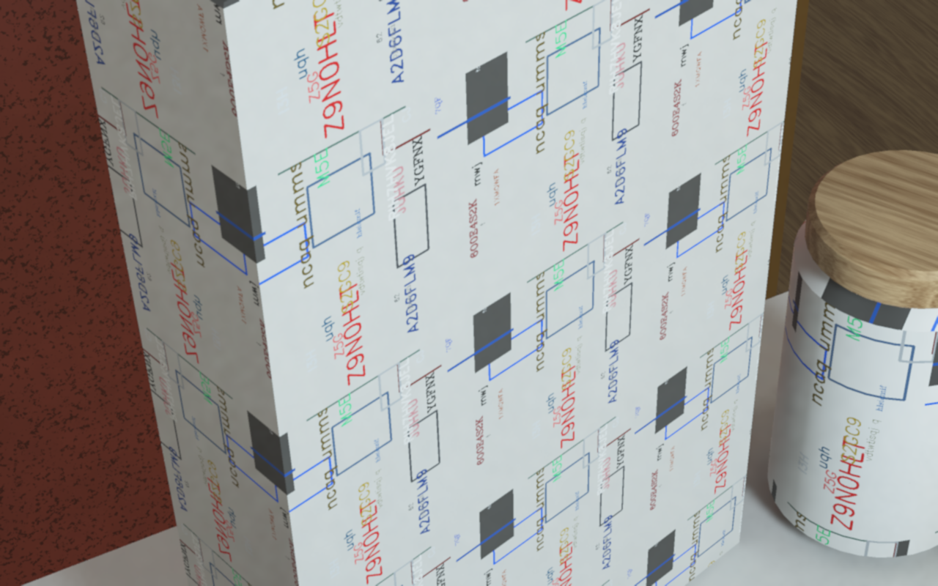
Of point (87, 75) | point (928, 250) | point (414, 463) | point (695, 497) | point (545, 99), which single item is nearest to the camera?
point (545, 99)

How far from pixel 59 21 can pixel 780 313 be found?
0.327 metres

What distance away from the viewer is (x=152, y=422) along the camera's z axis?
3.052ft

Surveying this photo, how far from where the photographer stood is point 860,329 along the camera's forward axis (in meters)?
0.562

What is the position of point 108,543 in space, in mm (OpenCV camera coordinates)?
(-192, 133, 966)

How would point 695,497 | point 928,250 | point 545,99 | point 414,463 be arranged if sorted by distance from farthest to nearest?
point 695,497 → point 928,250 → point 414,463 → point 545,99

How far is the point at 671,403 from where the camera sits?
1.816 feet

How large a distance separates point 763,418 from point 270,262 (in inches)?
13.05

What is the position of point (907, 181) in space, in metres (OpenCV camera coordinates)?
(0.140, -0.036, 0.580)

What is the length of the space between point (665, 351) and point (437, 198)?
0.134m

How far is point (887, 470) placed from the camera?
0.595 m

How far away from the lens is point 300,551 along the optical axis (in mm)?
455

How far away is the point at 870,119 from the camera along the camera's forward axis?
2.412 meters

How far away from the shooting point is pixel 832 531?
0.622 metres

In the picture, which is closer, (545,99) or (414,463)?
(545,99)

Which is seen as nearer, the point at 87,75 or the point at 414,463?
the point at 414,463

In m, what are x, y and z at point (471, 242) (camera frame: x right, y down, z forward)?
(0.001, -0.012, 0.443)

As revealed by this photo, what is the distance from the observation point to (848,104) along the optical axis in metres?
2.440

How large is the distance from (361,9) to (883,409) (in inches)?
10.67

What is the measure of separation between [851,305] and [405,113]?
0.212m

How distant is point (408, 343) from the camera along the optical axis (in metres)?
0.445

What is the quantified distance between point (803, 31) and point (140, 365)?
786mm

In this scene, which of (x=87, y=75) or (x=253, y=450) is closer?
(x=253, y=450)
